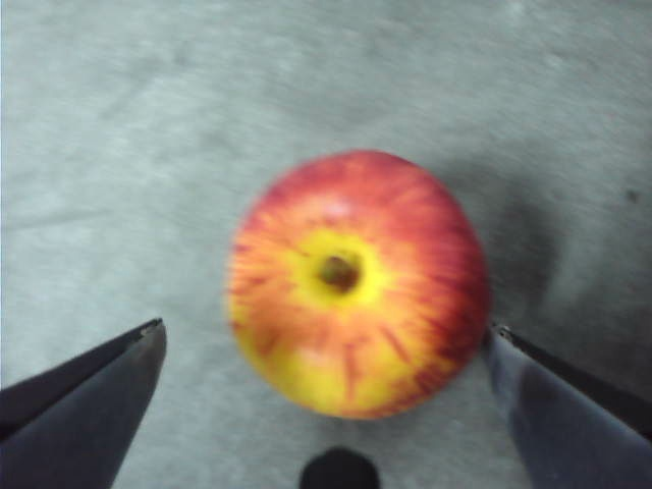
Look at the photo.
[INFO] camera range to the apple (metres): 0.102
[INFO] breadth of the apple (metres): 0.062
